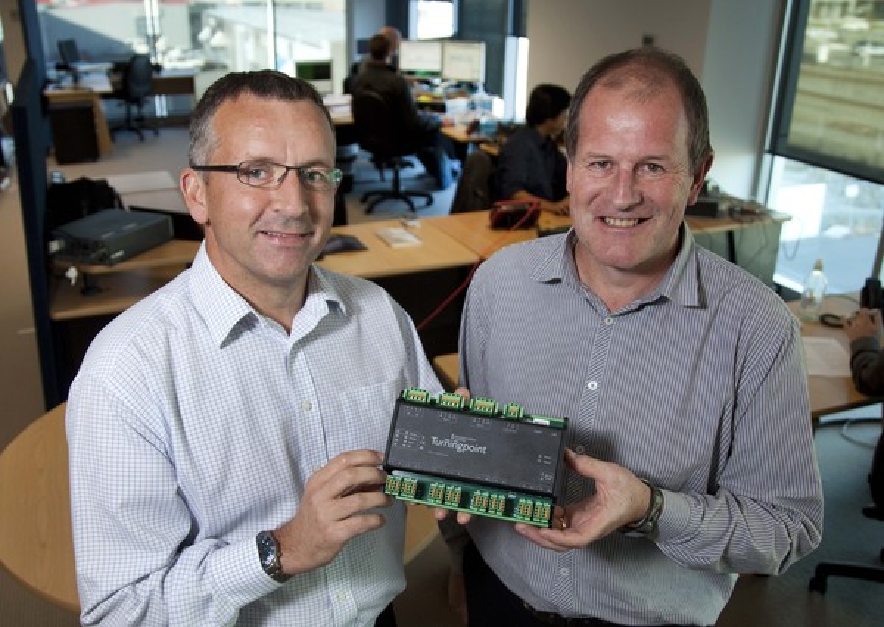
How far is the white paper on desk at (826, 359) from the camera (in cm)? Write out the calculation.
Edges: (805, 356), (849, 356)
Real size ≈ 16.4 cm
Apparent size = 849 − 805 = 44 px
Focal length ≈ 780 px
Depth = focal length × real size ÷ apparent size = 780 × 16.4 ÷ 44 = 290.7 cm
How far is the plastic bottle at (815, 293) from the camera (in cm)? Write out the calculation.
Edges: (820, 259), (805, 320)
Real size ≈ 27.0 cm
Apparent size = √((820 − 805)² + (320 − 259)²) = 63 px
Depth = focal length × real size ÷ apparent size = 780 × 27.0 ÷ 63 = 334.3 cm
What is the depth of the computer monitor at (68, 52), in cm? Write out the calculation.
Edges: (65, 39), (72, 66)
Real size ≈ 32.8 cm
Apparent size = √((72 − 65)² + (66 − 39)²) = 28 px
Depth = focal length × real size ÷ apparent size = 780 × 32.8 ÷ 28 = 913.7 cm
